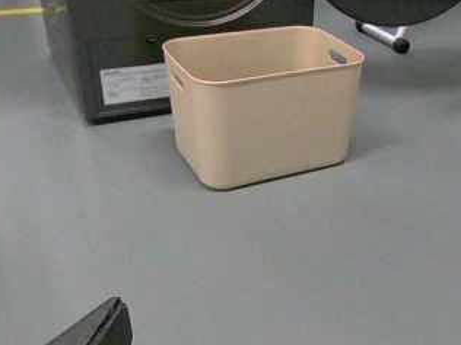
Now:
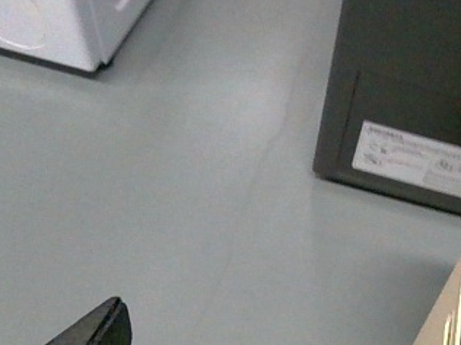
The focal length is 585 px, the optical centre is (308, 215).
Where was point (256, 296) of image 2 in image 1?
out of view
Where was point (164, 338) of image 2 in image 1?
out of view
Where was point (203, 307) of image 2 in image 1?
out of view
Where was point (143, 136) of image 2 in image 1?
hidden
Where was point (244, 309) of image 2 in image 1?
out of view
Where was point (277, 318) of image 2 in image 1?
out of view
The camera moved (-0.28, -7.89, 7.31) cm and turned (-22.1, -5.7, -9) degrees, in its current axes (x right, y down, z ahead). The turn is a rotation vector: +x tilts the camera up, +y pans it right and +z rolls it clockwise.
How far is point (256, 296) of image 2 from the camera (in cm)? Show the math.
Match in image 1: out of view, so can't triangulate
Depth ≈ 64.2 cm
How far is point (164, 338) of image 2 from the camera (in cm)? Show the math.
Match in image 1: out of view, so can't triangulate
Depth ≈ 60.3 cm
